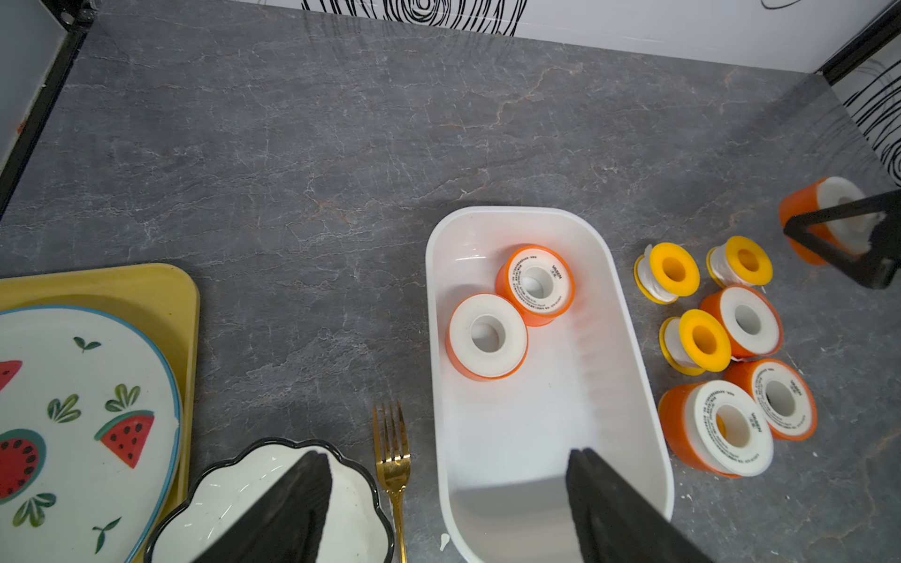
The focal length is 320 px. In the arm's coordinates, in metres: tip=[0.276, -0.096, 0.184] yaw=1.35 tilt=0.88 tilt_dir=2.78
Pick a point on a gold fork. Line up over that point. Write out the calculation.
Gold fork: at (392, 456)
Where the gripper would land: (410, 440)
Error right in the image ≈ -0.014 m
Error up in the image ≈ -0.010 m
Image right, in the arm's axes = (cos(yaw), sin(yaw)) = (cos(1.35), sin(1.35)) = (0.219, 0.976)
Image up, in the arm's axes = (-sin(yaw), cos(yaw)) = (-0.976, 0.219)
Move = error right × image right + error up × image up = -0.014 × (0.219, 0.976) + (-0.010) × (-0.976, 0.219) = (0.007, -0.016) m
New position = tip + move = (0.276, -0.096) + (0.007, -0.016) = (0.283, -0.112) m
Length of the move = √(0.007² + (-0.016)²) = 0.017 m
Already lined up (within 0.02 m)? 0.017 < 0.02, so yes
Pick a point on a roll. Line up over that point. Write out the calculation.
Roll: at (777, 388)
Where the gripper would land: (410, 440)
Error right in the image ≈ 0.358 m
Error up in the image ≈ 0.040 m
Image right, in the arm's axes = (cos(yaw), sin(yaw)) = (cos(1.35), sin(1.35)) = (0.219, 0.976)
Image up, in the arm's axes = (-sin(yaw), cos(yaw)) = (-0.976, 0.219)
Move = error right × image right + error up × image up = 0.358 × (0.219, 0.976) + 0.040 × (-0.976, 0.219) = (0.039, 0.358) m
New position = tip + move = (0.276, -0.096) + (0.039, 0.358) = (0.315, 0.262) m
Length of the move = √(0.039² + 0.358²) = 0.360 m
Already lined up (within 0.02 m)? 0.360 ≥ 0.02, so no
